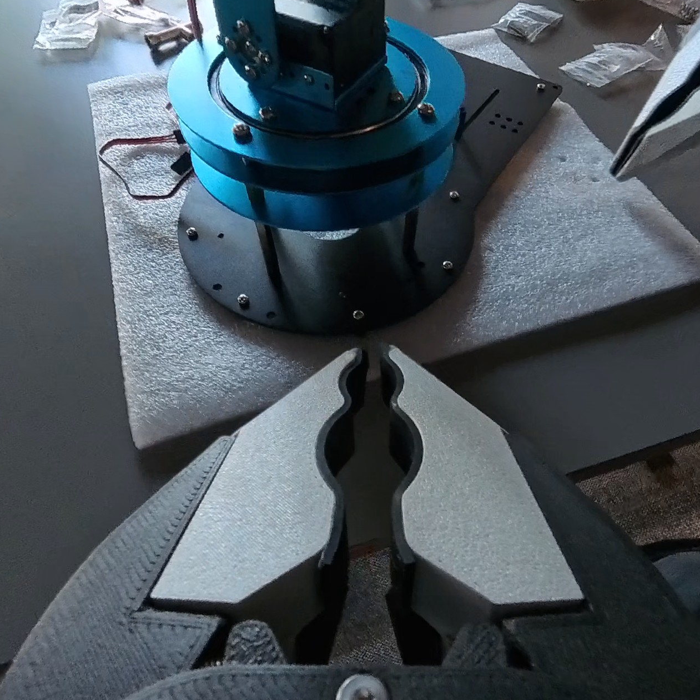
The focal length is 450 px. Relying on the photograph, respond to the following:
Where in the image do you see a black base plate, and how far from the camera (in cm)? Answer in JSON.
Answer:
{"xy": [242, 251], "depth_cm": 24.0}

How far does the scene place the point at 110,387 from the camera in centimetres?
20.6

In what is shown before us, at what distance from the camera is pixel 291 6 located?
0.171 metres

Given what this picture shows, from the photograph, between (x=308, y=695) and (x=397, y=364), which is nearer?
(x=308, y=695)

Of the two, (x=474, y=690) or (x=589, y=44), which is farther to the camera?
(x=589, y=44)

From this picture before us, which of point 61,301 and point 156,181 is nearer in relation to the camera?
point 61,301

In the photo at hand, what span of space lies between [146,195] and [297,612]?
0.868 ft

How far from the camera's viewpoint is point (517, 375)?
0.206m

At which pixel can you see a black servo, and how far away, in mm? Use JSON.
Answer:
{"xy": [334, 15], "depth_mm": 167}

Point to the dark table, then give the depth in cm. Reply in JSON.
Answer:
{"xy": [34, 320], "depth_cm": 22.7}

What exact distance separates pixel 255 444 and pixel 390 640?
1.046m

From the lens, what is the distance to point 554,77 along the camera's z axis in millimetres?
358

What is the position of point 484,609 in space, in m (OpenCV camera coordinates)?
(0.019, 0.037, 0.059)

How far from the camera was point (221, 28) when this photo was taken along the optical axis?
0.173m

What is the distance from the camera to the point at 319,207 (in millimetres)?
182

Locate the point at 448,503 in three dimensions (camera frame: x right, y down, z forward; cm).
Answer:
(1.8, 2.8, 7.6)

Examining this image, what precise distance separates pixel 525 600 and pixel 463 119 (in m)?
0.289

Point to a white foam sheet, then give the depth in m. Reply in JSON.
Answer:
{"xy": [201, 366], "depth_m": 0.206}

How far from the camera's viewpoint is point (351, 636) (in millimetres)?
932

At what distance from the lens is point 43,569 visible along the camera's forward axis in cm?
16.3

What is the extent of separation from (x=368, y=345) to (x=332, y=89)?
101 mm

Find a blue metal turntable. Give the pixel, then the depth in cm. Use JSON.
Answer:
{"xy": [317, 136], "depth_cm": 17.5}
